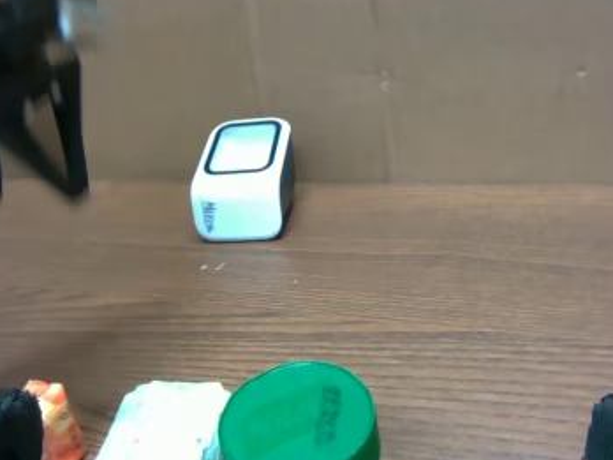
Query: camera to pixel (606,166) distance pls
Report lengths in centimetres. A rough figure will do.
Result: 56 cm
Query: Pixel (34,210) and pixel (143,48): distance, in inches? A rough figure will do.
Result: 10 in
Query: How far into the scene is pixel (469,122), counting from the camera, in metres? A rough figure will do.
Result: 0.59 m
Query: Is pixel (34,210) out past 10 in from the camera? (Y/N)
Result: Y
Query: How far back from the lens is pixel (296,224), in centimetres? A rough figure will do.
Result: 59 cm
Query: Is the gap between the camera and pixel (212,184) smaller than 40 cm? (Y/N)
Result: N
